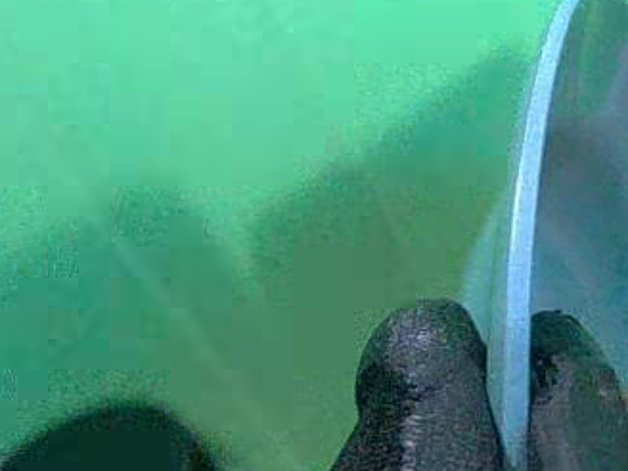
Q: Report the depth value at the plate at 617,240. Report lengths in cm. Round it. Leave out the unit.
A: 21
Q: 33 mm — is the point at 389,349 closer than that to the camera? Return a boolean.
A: False
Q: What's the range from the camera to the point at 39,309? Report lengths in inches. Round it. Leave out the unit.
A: 10
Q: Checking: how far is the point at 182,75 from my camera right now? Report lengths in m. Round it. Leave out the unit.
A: 0.25
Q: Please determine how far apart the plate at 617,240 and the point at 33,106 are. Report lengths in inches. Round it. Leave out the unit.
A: 7
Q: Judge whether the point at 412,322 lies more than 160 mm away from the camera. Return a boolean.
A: False
